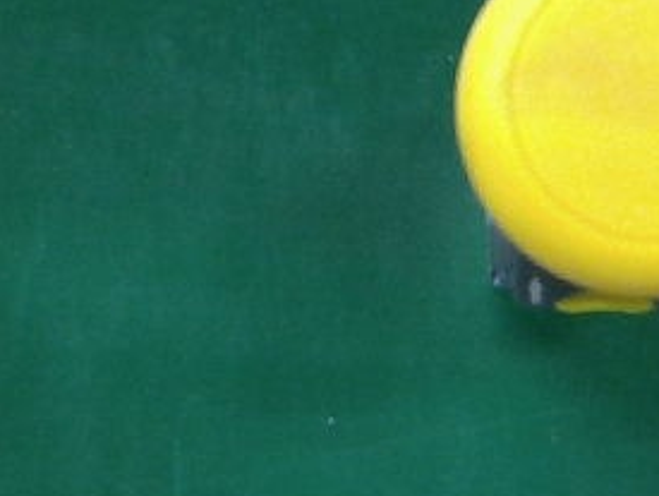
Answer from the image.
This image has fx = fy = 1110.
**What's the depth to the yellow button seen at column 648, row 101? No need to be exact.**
12 centimetres

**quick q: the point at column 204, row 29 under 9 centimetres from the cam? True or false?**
False

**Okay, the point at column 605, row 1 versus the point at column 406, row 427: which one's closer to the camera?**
The point at column 605, row 1

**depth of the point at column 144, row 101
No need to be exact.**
18 centimetres

